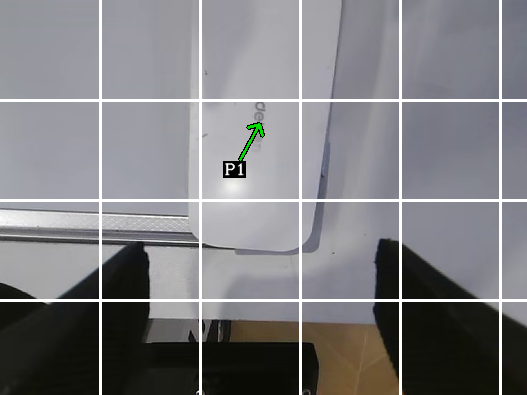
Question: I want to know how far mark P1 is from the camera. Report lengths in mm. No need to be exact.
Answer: 181

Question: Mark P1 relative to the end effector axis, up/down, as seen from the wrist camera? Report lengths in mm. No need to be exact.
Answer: 22 up

